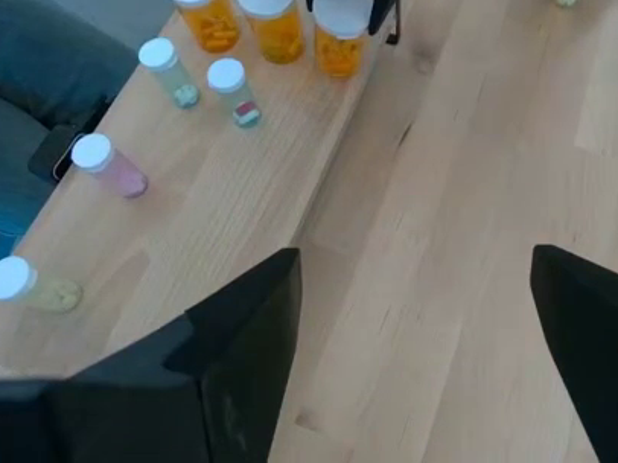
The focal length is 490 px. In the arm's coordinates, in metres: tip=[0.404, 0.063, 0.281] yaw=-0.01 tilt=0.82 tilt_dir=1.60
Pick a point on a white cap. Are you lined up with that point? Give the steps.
White cap: at (341, 8)
Going straight down, the gripper lands at: (411, 382)
Offset right in the image ≈ -0.046 m
Offset up in the image ≈ 0.244 m
Image right, in the arm's axes = (cos(yaw), sin(yaw)) = (cos(-0.01), sin(-0.01)) = (1.000, -0.010)
Image up, in the arm's axes = (-sin(yaw), cos(yaw)) = (0.010, 1.000)
Move = offset right × image right + offset up × image up = -0.046 × (1.000, -0.010) + 0.244 × (0.010, 1.000) = (-0.044, 0.244) m
New position = tip + move = (0.404, 0.063) + (-0.044, 0.244) = (0.360, 0.307) m
Length of the move = √((-0.044)² + 0.244²) = 0.248 m
Lined up (within 0.02 m)? 0.248 ≥ 0.02, so no
